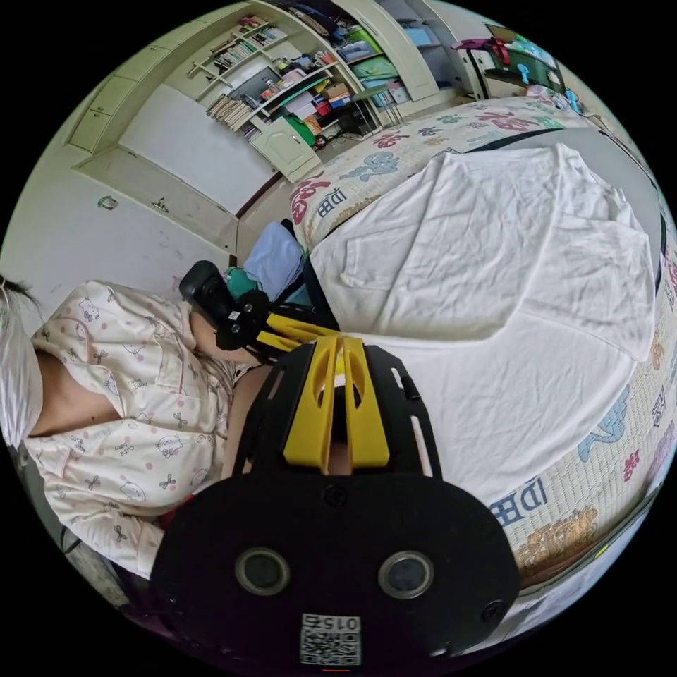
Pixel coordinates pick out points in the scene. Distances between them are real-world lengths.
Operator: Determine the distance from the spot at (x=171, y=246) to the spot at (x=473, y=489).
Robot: approximately 321.8 centimeters
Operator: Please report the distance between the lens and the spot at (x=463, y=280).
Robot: approximately 35.7 centimeters
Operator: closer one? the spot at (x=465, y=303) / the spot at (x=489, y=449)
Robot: the spot at (x=489, y=449)
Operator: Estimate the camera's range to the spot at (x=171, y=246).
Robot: approximately 181.1 centimeters
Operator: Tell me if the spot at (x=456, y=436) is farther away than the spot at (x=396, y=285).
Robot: no
